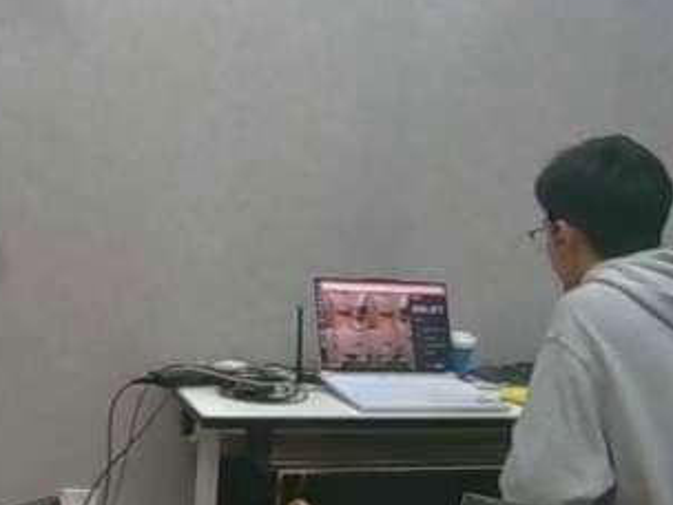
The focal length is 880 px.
Quick one: depth of the spot at pixel (1, 302)?
=> 6.5 feet
Quick one: depth of the spot at pixel (430, 71)?
=> 7.8 feet
Quick one: depth of the spot at pixel (246, 304)?
=> 7.3 feet
Quick one: depth of the spot at pixel (311, 273)?
=> 7.4 feet
Quick one: depth of the spot at pixel (257, 351)?
=> 7.3 feet
